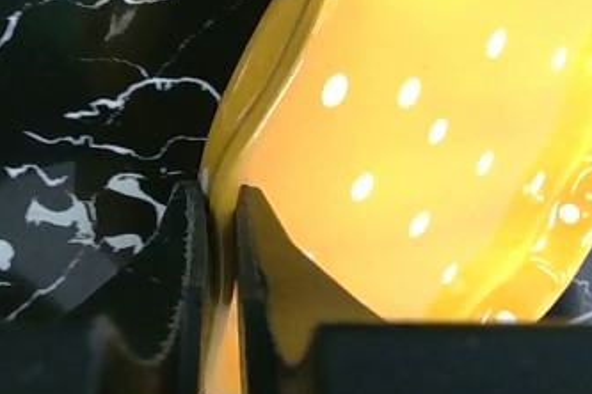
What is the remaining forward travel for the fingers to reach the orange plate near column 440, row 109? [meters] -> 0.047
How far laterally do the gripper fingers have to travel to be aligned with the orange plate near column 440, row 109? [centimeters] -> 6.1 right
